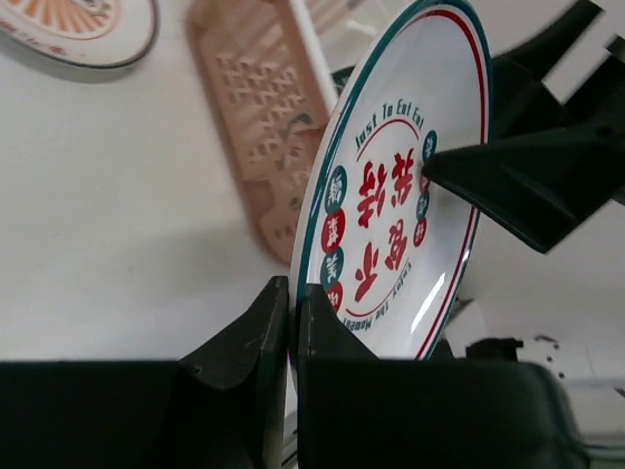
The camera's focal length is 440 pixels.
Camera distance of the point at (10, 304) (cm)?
Roughly 29.2 cm.
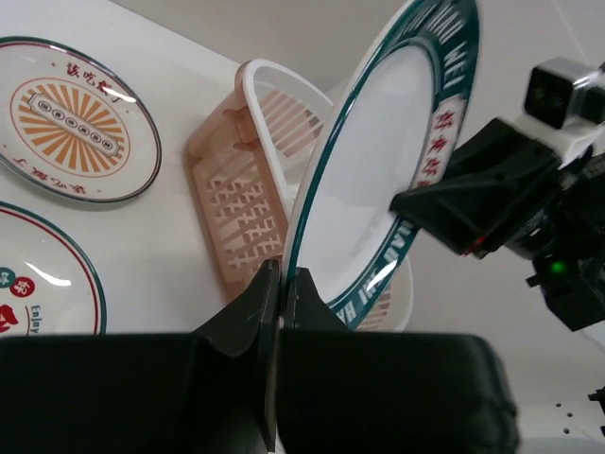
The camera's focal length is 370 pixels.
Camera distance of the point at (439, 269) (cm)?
Roughly 85.8 cm.
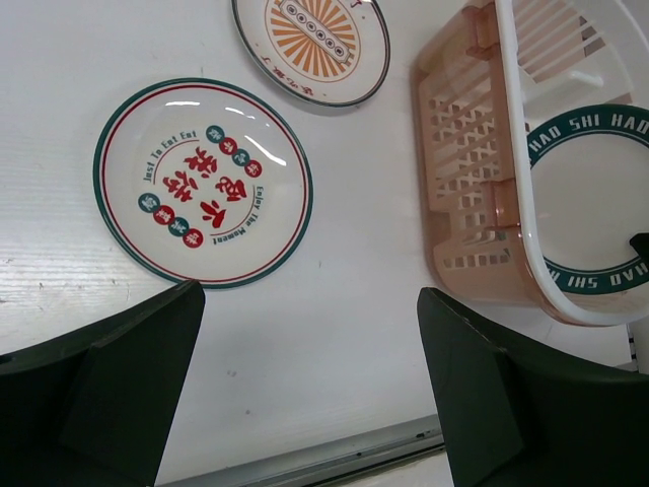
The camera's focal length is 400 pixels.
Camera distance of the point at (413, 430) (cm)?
Roughly 45.9 cm.
